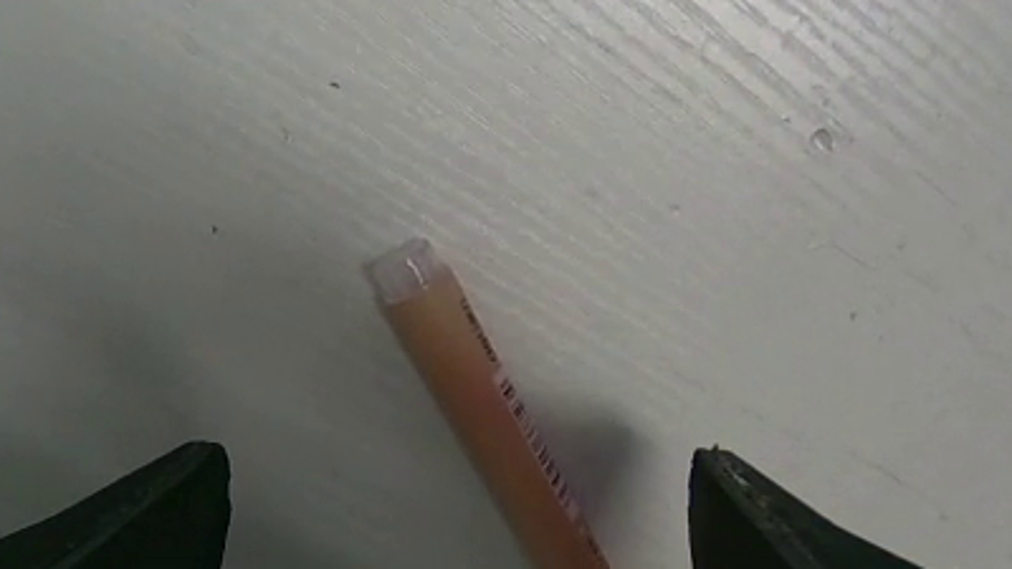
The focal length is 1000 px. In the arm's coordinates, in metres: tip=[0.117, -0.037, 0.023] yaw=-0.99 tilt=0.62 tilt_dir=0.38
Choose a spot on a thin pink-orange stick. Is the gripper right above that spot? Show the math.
Thin pink-orange stick: pixel (489, 410)
Spot straight below the gripper: (446, 438)
Offset right in the image ≈ 0.007 m
Offset up in the image ≈ 0.005 m
Image right, in the arm's axes = (cos(yaw), sin(yaw)) = (cos(-0.99), sin(-0.99)) = (0.549, -0.836)
Image up, in the arm's axes = (-sin(yaw), cos(yaw)) = (0.836, 0.549)
Move = offset right · image right + offset up · image up = 0.007 · (0.549, -0.836) + 0.005 · (0.836, 0.549) = (0.008, -0.003) m
Goal = tip + move = (0.117, -0.037) + (0.008, -0.003) = (0.125, -0.040) m
Distance to move = √(0.008² + (-0.003)²) = 0.009 m
Lined up (within 0.02 m)? 0.009 < 0.02, so yes
